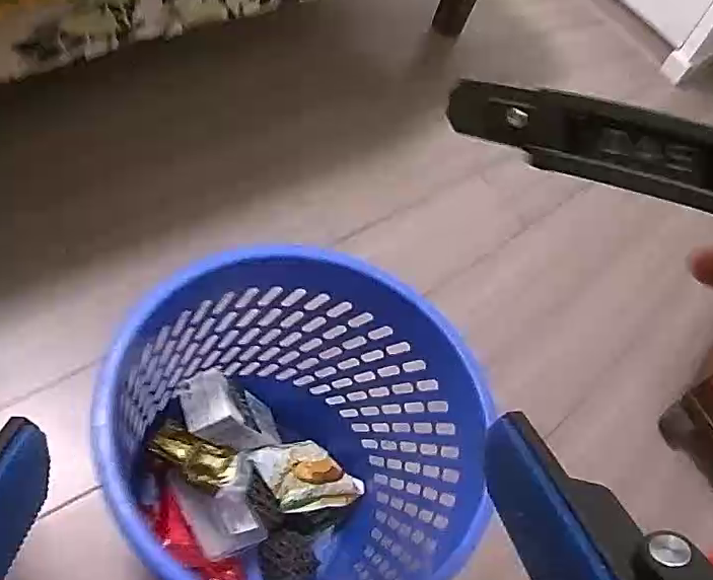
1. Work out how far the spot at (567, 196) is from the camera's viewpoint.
99.4 centimeters
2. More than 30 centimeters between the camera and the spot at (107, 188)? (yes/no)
Yes
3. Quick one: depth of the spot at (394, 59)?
103.1 centimeters
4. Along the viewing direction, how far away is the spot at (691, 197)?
12.8 centimeters
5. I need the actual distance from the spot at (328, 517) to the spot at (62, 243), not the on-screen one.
41.2 centimeters
